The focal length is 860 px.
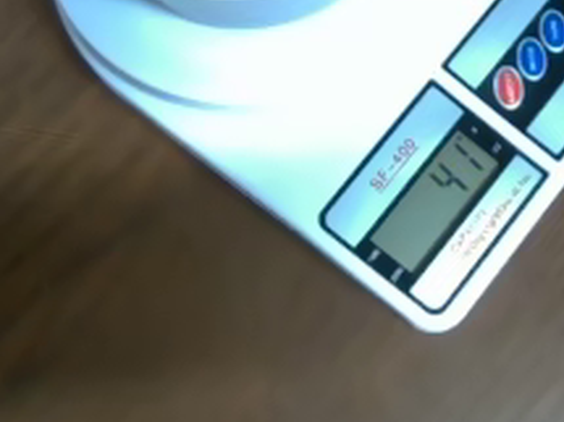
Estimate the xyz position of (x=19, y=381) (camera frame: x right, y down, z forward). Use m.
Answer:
(-0.092, 0.062, 0.321)

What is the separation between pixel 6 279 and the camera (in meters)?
0.331

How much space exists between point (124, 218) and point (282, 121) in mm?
72

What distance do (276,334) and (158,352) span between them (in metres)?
0.043

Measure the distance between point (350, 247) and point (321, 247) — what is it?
1.0cm

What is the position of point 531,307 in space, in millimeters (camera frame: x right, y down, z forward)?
(93, 36, 307)

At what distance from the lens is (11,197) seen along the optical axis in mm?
339

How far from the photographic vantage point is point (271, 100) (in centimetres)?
30.3

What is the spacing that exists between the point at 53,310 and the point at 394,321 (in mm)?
125

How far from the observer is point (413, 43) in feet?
1.026

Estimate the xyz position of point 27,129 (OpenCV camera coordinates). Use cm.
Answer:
(-9.4, -3.0, 34.5)

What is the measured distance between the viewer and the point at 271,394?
1.016ft

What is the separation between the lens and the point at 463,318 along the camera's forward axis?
0.309 m

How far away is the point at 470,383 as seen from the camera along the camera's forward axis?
11.91 inches

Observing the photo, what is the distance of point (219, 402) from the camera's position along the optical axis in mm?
311

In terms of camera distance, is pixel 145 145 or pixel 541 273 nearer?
pixel 541 273

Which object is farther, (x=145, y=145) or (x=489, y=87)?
(x=145, y=145)

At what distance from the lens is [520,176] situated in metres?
0.303

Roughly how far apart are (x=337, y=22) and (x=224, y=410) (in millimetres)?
143

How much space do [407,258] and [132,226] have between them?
105mm
